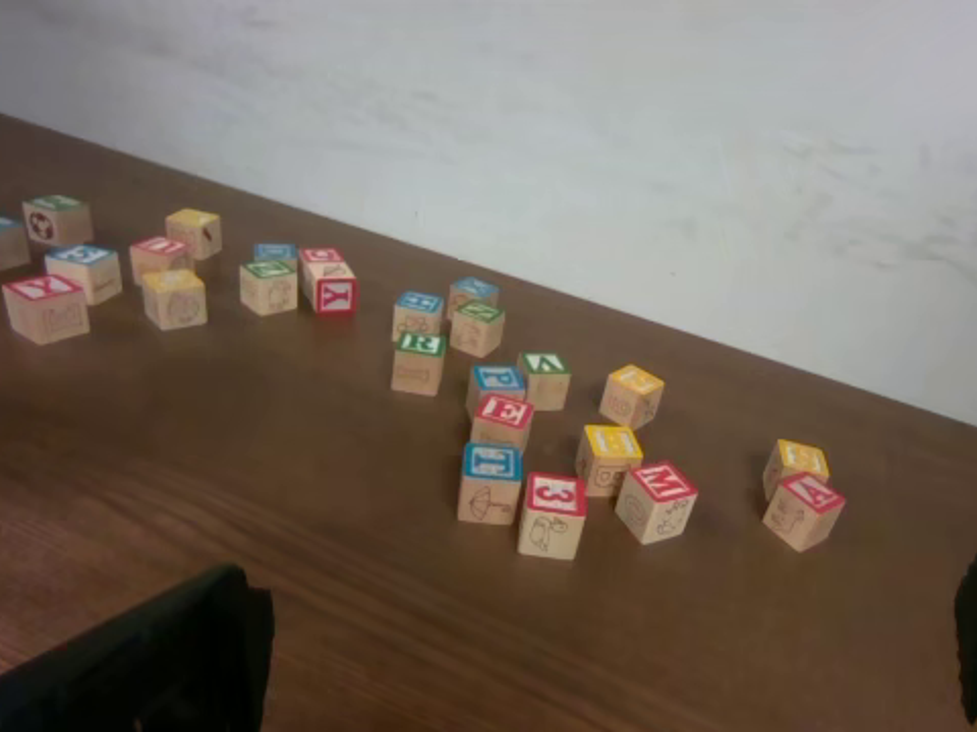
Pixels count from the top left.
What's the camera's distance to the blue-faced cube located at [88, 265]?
about 44.4 centimeters

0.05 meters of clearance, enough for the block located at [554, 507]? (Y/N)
Y

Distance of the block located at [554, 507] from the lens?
about 33.0 centimeters

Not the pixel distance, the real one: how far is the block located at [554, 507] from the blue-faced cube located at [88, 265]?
about 36.8 centimeters

